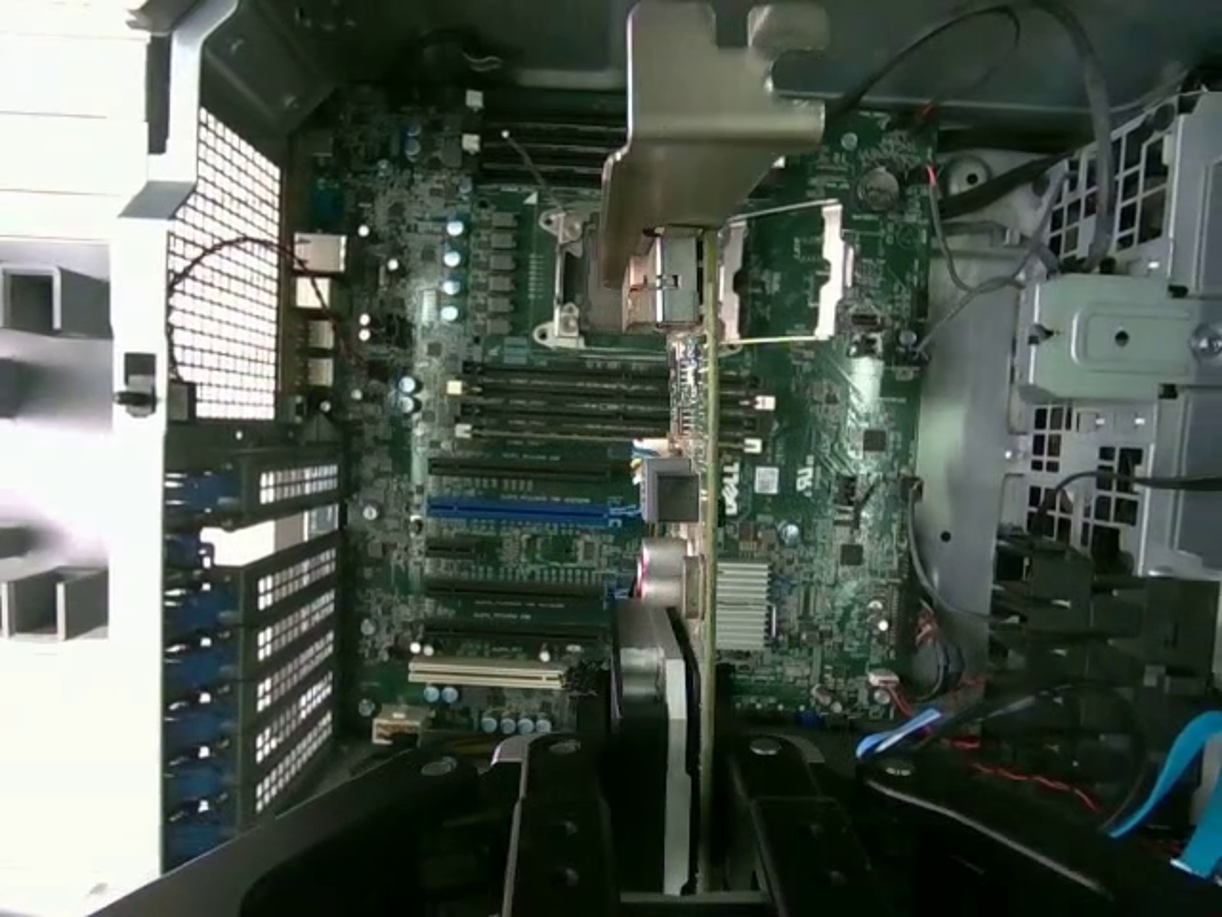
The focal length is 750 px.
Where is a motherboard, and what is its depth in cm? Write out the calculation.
Position in the image: (499, 402)
Endpoints: (329, 414), (913, 437)
Size in pixels = sqrt((913 - 329)^2 + (437 - 414)^2) = 584 px
True size ≈ 29.3 cm
Depth = focal length * true size / size in pixels = 750 * 29.3 / 584 = 37.6 cm
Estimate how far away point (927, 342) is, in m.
0.365
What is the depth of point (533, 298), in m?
0.373
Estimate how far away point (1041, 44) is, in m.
0.304
